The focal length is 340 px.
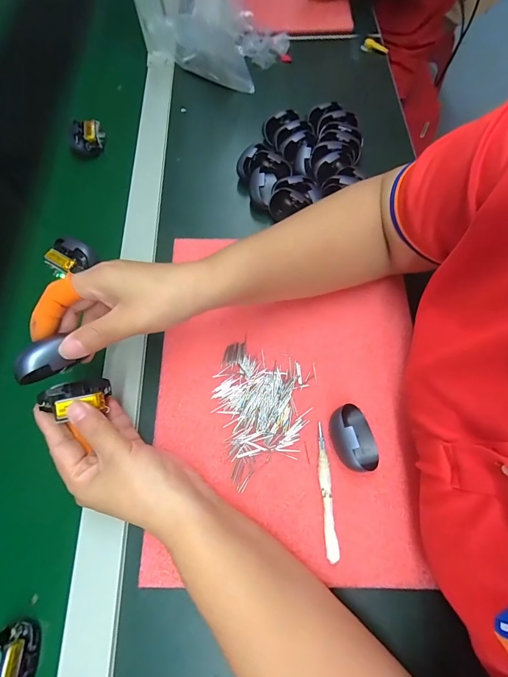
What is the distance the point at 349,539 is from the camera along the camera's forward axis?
29.0 cm

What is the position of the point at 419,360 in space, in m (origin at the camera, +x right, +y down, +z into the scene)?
(0.129, 0.017, 0.264)

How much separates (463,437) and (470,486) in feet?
0.098

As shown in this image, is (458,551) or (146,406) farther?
(146,406)

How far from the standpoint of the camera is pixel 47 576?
54.6 cm

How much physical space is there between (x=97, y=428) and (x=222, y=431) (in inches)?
4.36

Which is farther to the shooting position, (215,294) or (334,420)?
(334,420)

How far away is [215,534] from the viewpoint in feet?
0.798

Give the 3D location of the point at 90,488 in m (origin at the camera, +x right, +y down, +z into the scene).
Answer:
(-0.121, 0.112, 0.253)

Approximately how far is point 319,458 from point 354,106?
25.42 inches

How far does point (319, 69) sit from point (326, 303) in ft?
1.534

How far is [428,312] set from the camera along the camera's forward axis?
258mm

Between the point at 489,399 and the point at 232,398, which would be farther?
the point at 232,398

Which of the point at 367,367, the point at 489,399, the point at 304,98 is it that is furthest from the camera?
the point at 304,98

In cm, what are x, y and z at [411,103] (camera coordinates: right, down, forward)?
(39.8, -59.3, 85.9)

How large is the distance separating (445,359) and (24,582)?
0.676 m

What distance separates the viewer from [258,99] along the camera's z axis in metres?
0.534

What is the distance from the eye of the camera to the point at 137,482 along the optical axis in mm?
248

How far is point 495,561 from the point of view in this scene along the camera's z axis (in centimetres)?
19.1

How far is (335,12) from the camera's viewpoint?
619mm

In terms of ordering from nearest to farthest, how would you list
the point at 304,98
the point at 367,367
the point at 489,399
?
the point at 489,399
the point at 367,367
the point at 304,98

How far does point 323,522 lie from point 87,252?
14.73 inches

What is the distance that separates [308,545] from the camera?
0.286 m
